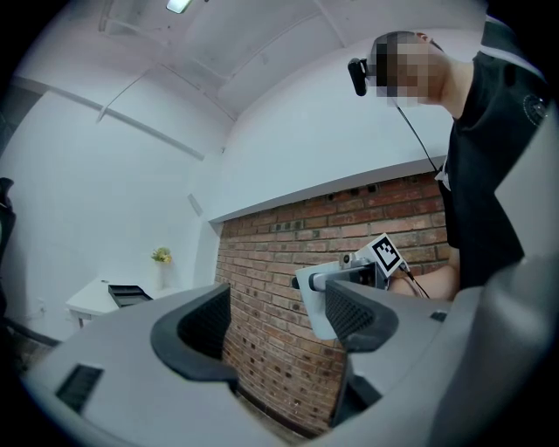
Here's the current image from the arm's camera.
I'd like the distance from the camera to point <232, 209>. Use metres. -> Around 0.888 m
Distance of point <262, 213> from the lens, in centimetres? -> Around 89.2 cm
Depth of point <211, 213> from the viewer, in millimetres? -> Around 1106 mm
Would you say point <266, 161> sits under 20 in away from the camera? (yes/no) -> No
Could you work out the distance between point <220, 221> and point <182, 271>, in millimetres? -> Around 598 mm
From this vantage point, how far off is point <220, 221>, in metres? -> Around 1.119 m
